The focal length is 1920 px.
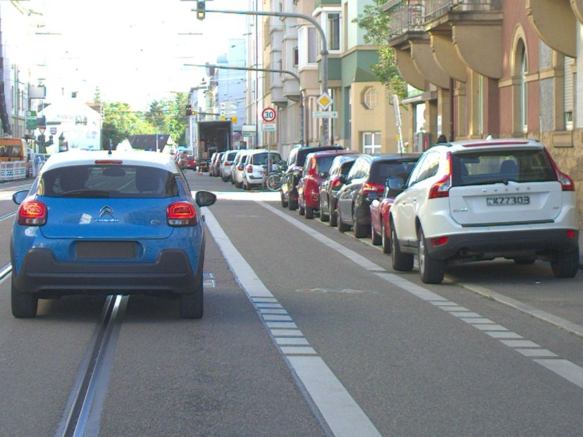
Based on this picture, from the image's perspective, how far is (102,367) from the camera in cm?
1335

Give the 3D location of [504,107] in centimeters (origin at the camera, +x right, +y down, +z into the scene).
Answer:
(461, -240, 4178)

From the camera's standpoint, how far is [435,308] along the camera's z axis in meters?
19.0

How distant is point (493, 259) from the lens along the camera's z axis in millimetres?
22797

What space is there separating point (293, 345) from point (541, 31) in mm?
24722

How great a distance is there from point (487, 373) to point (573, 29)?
20.0m

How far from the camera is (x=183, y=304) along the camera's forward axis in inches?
641

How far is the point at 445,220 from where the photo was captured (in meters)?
22.3

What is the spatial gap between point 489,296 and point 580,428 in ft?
33.0

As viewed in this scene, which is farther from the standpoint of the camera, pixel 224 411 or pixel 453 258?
pixel 453 258

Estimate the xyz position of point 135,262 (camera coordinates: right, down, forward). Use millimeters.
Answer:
(-1290, 361, 15836)

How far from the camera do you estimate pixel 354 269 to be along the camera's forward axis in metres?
25.3

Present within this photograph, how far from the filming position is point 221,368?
13.4 m

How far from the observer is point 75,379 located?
1250 cm

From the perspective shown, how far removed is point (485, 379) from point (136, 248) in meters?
3.89

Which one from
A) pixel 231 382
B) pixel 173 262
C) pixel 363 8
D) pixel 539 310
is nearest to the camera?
pixel 231 382

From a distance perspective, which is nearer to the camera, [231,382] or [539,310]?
[231,382]

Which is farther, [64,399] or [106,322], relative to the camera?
[106,322]

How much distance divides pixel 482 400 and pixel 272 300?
7434 mm

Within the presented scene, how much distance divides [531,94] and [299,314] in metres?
23.1

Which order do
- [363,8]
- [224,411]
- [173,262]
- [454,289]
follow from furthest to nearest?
[363,8]
[454,289]
[173,262]
[224,411]

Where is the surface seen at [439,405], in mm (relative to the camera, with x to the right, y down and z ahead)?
(886, 1116, 11597)

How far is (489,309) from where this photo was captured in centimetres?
1903
